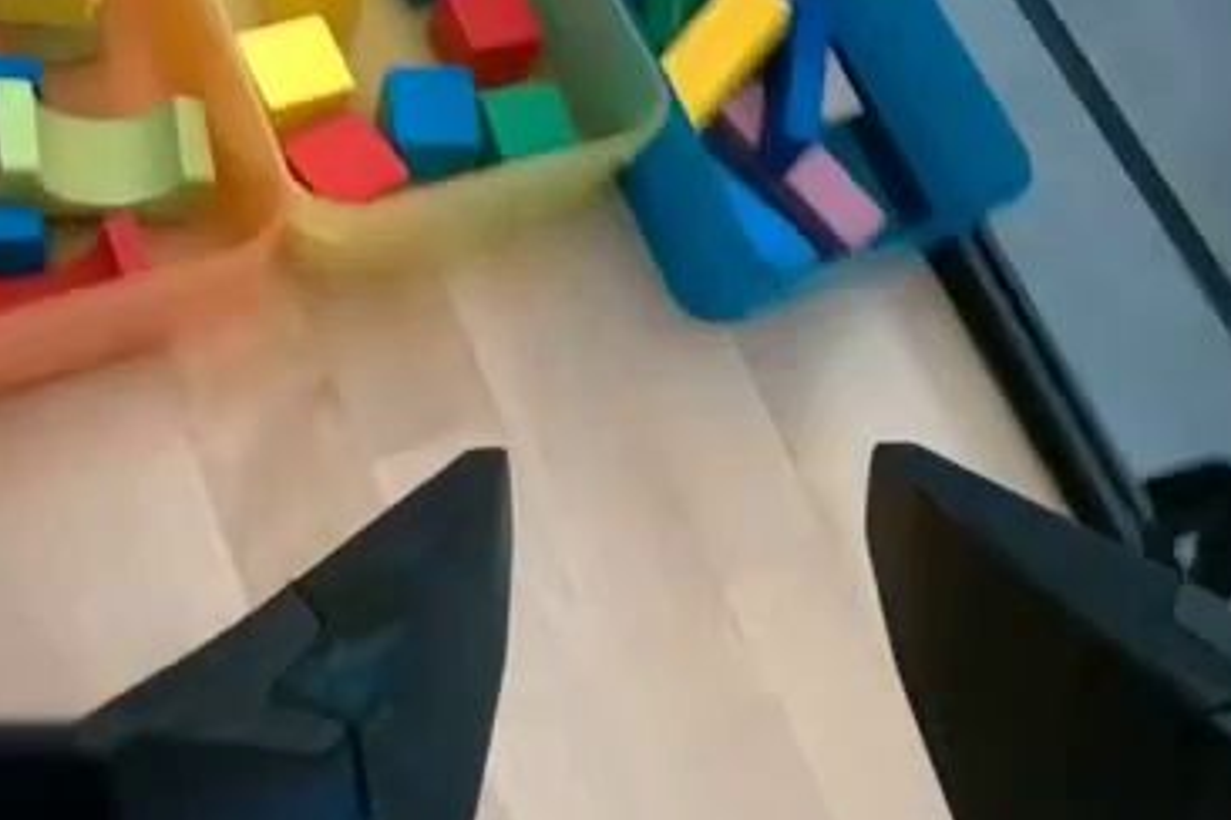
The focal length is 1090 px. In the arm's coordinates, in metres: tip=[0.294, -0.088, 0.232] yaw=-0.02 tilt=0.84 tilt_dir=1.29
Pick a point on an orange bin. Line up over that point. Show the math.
Orange bin: pixel (11, 347)
Where the gripper would land: (385, 733)
Offset right in the picture ≈ -0.112 m
Offset up in the picture ≈ 0.089 m
Picture right, in the arm's axes = (cos(yaw), sin(yaw)) = (cos(-0.02), sin(-0.02)) = (1.000, -0.020)
Picture up, in the arm's axes = (-sin(yaw), cos(yaw)) = (0.020, 1.000)
Move = offset right × picture right + offset up × picture up = -0.112 × (1.000, -0.020) + 0.089 × (0.020, 1.000) = (-0.110, 0.091) m
Goal = tip + move = (0.294, -0.088) + (-0.110, 0.091) = (0.184, 0.003) m
Distance to move = √((-0.110)² + 0.091²) = 0.143 m
Lined up before the move (within 0.02 m)? 0.143 ≥ 0.02, so no
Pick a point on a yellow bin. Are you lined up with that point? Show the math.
Yellow bin: pixel (482, 196)
Where the gripper would land: (385, 733)
Offset right in the picture ≈ 0.011 m
Offset up in the picture ≈ 0.151 m
Picture right, in the arm's axes = (cos(yaw), sin(yaw)) = (cos(-0.02), sin(-0.02)) = (1.000, -0.020)
Picture up, in the arm's axes = (-sin(yaw), cos(yaw)) = (0.020, 1.000)
Move = offset right × picture right + offset up × picture up = 0.011 × (1.000, -0.020) + 0.151 × (0.020, 1.000) = (0.014, 0.151) m
Goal = tip + move = (0.294, -0.088) + (0.014, 0.151) = (0.308, 0.063) m
Distance to move = √(0.014² + 0.151²) = 0.152 m
Lined up (within 0.02 m)? 0.152 ≥ 0.02, so no
